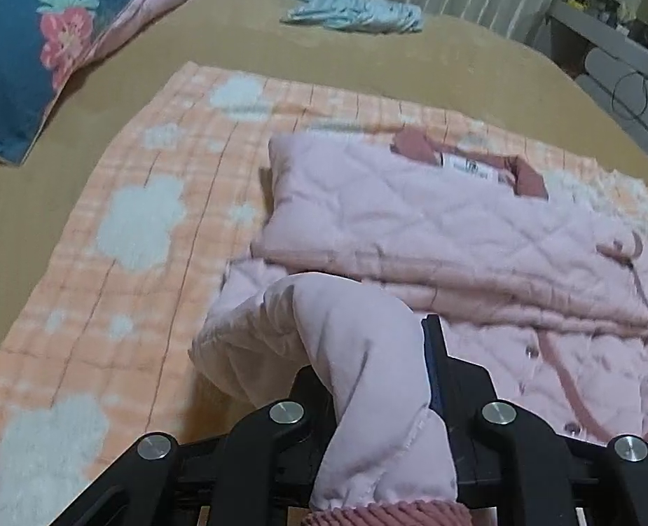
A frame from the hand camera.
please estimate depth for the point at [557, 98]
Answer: The point at [557, 98] sits about 106.1 cm away.
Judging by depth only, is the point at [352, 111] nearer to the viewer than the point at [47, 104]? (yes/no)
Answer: No.
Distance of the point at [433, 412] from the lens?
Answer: About 8.1 cm.
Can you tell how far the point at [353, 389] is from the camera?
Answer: It's roughly 8.5 cm from the lens.
